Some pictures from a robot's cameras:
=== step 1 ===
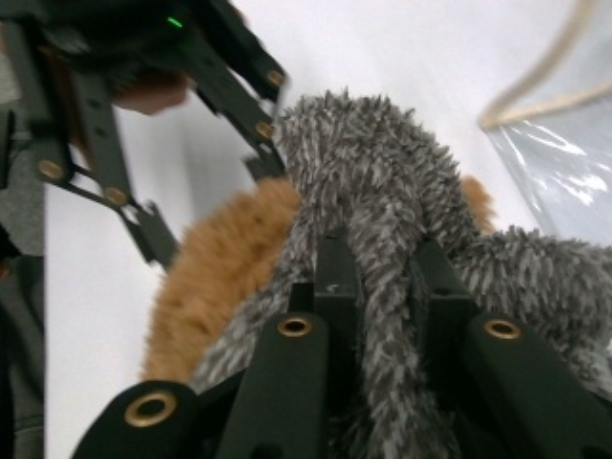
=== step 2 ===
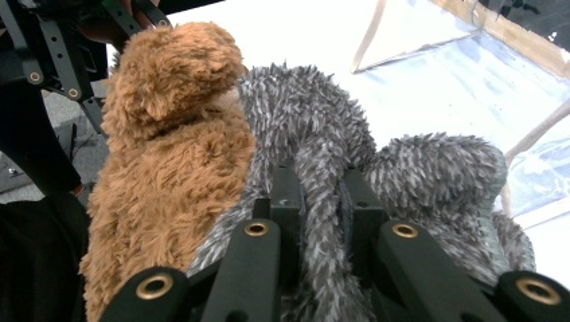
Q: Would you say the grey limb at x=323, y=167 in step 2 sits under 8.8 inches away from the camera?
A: Yep
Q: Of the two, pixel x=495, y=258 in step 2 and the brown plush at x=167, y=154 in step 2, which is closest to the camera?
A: pixel x=495, y=258 in step 2
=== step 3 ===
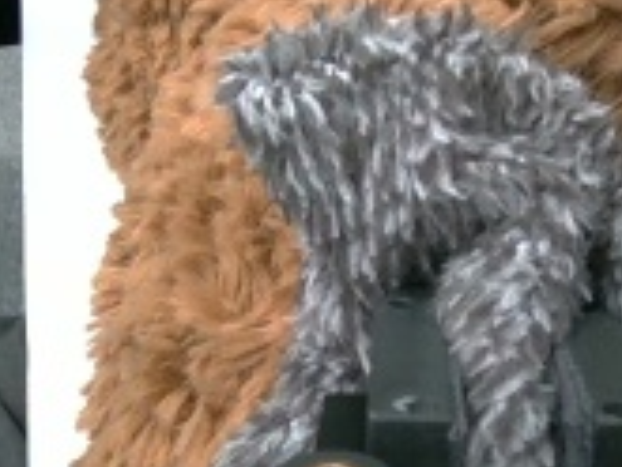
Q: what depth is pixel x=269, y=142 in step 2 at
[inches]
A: 4.5
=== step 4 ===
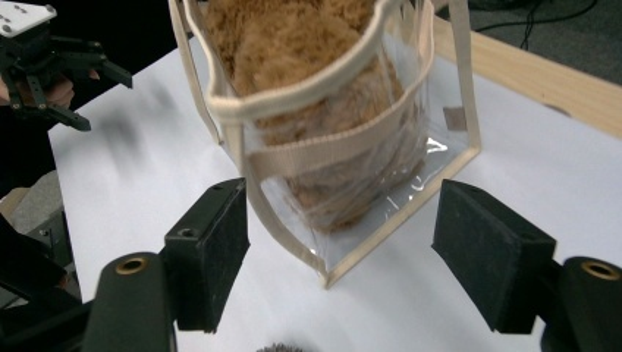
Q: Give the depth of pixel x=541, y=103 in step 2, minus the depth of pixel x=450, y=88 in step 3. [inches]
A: 8.1
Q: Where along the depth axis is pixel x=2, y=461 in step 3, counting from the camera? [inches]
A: 14.2
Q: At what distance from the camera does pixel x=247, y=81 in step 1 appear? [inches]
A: 7.1
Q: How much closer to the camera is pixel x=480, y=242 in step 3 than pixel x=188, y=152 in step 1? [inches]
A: 8.1
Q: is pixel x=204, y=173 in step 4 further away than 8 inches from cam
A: Yep
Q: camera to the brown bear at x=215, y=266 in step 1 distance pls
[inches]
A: 6.5
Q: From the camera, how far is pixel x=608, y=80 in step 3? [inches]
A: 4.8
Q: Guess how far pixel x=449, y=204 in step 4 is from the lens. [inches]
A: 3.7
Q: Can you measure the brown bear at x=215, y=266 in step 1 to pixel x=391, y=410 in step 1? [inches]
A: 4.3
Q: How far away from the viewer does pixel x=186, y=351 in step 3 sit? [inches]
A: 5.9
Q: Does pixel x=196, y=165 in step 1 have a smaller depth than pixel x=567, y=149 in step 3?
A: Nope
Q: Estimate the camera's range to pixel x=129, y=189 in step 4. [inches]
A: 16.6
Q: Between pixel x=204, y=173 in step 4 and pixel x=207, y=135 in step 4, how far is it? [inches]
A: 2.6
